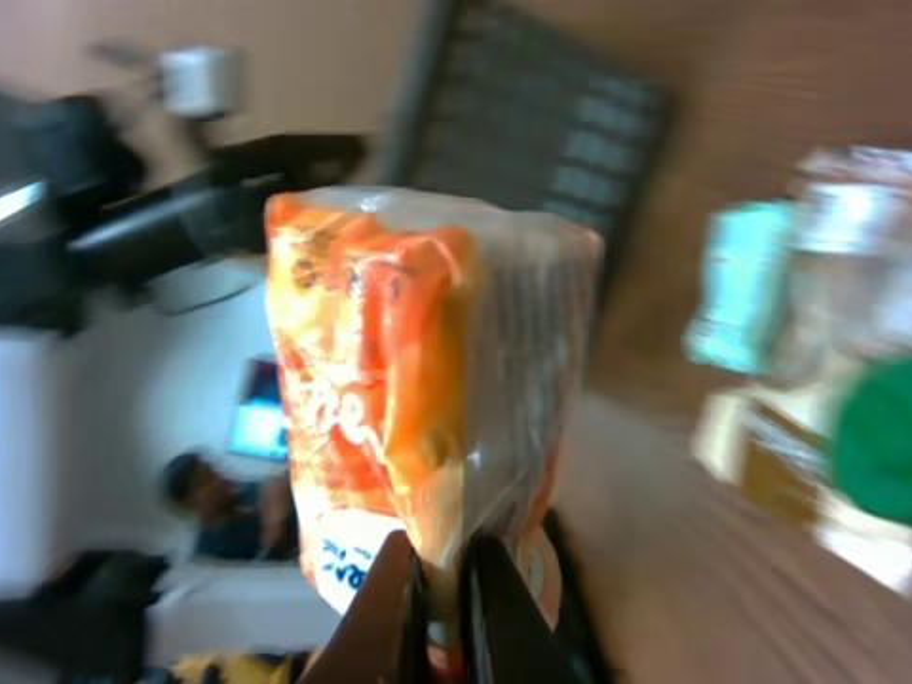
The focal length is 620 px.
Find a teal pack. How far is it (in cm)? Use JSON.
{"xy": [730, 329], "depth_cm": 43.8}
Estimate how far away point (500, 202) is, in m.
0.614
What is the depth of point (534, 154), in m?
0.603
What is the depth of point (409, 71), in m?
0.549
